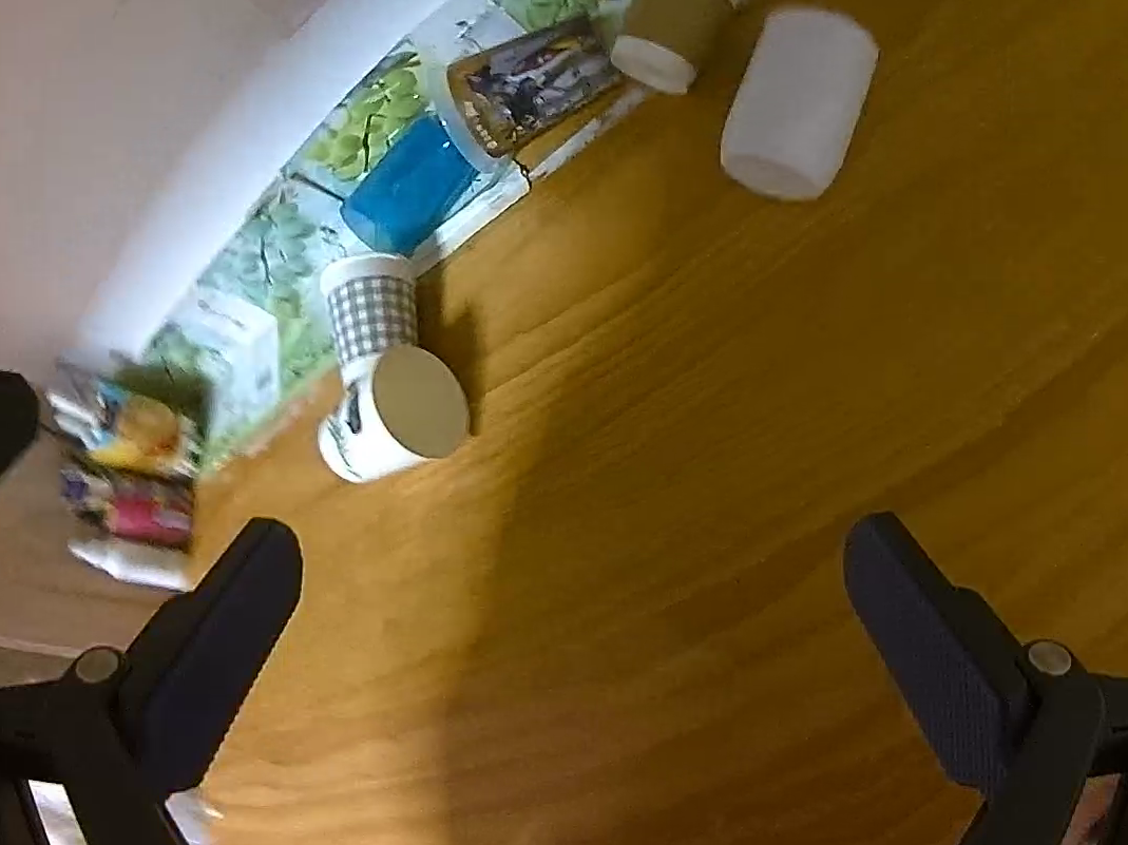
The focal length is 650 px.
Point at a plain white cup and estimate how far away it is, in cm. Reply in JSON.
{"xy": [802, 95], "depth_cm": 28.4}
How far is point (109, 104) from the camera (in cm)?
36.6
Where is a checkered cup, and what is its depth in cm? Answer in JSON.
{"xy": [367, 290], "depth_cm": 42.0}
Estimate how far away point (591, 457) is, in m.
0.345
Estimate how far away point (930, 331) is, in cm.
26.2
